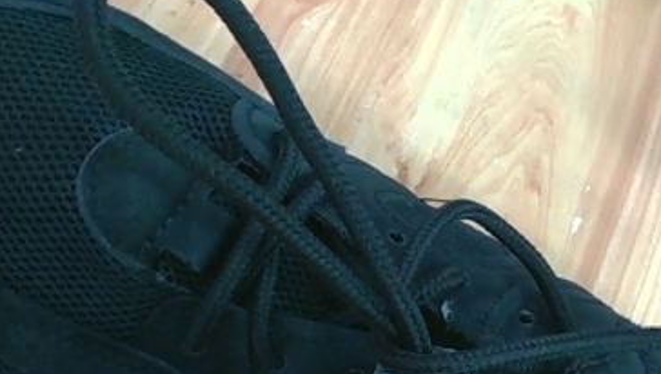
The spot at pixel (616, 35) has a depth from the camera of 0.318 m.
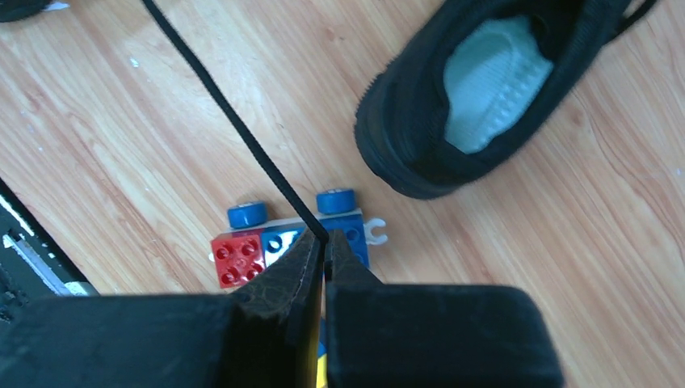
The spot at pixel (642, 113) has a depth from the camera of 0.240 m.
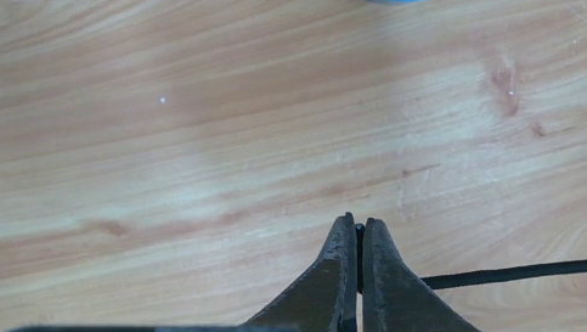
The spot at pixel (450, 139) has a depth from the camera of 0.268 m.
